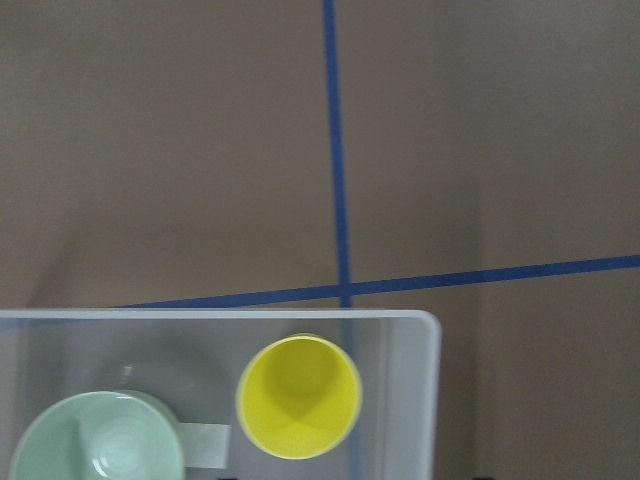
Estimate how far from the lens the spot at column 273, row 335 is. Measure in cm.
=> 38.3 centimetres.
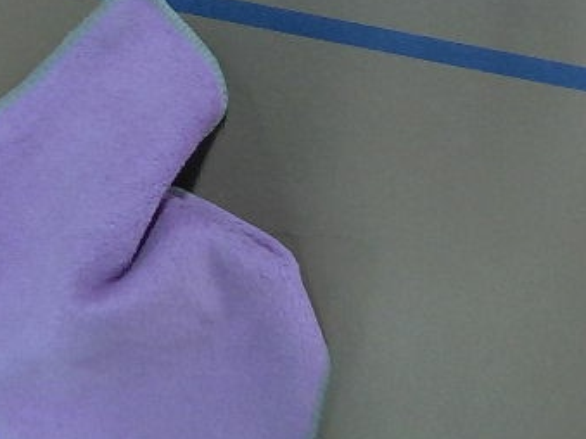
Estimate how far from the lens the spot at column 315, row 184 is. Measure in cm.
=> 35.8 centimetres.
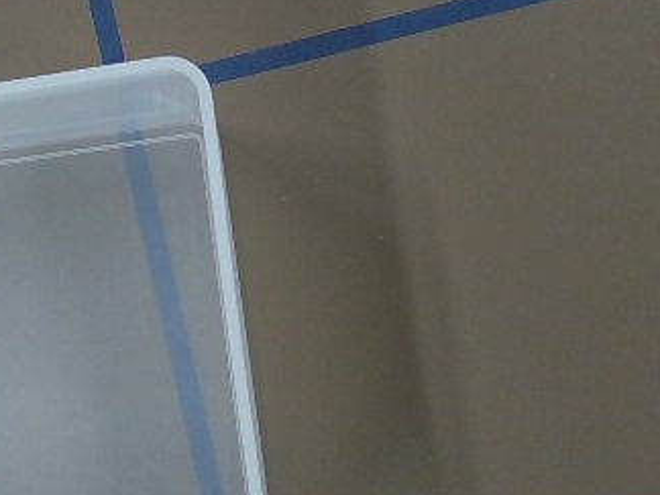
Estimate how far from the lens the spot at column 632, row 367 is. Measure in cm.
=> 41.3 centimetres.
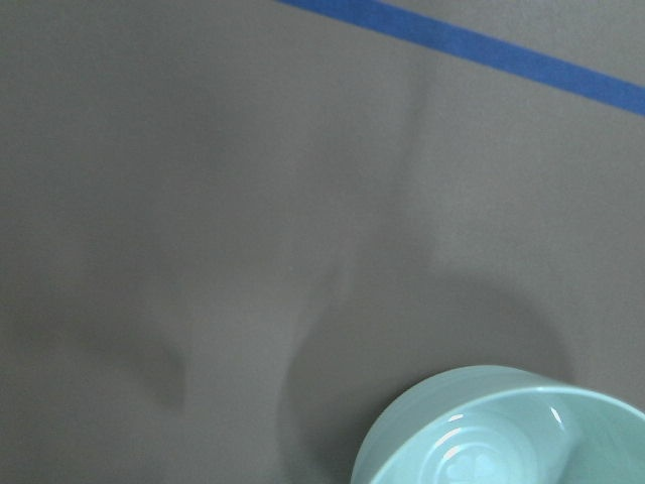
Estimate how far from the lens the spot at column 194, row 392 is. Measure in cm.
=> 16.5 centimetres.
